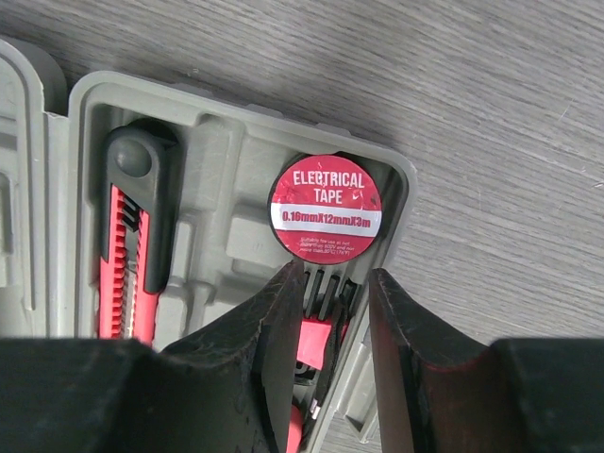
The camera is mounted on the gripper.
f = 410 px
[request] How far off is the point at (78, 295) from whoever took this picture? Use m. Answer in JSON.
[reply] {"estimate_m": 0.179}
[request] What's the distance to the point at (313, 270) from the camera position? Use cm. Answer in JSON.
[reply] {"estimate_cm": 17.2}
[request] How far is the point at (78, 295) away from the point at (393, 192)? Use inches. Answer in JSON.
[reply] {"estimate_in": 5.4}
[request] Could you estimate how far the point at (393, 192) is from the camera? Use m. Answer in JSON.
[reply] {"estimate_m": 0.154}
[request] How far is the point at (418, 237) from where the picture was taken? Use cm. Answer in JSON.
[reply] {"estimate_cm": 17.6}
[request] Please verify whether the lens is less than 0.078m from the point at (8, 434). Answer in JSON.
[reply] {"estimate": true}
